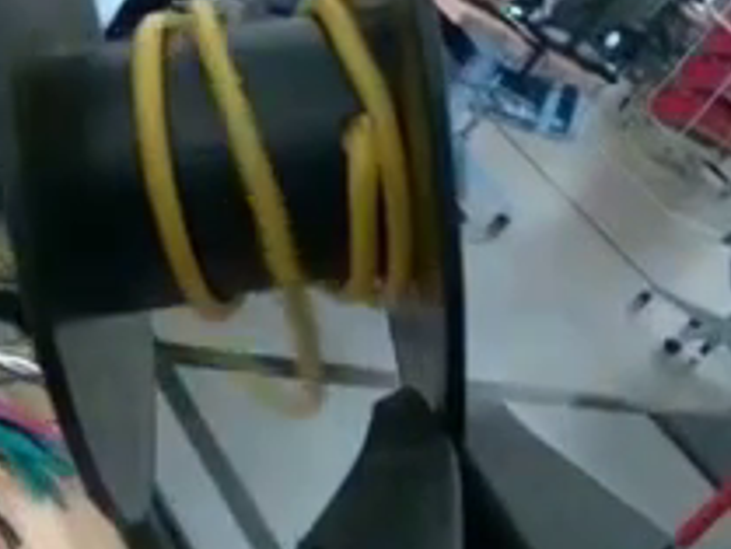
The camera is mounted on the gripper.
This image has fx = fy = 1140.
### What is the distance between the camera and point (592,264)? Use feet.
Depth: 15.3 feet.

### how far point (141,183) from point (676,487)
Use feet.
Just about 11.4 feet.

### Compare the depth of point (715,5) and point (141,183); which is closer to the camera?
Point (141,183), it seems.

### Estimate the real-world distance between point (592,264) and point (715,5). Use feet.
Best guess: 3.9 feet.

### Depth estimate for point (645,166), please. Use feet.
I'd estimate 16.2 feet.

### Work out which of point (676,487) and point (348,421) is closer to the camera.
That would be point (348,421).

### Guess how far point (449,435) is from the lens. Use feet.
Close to 0.3 feet.

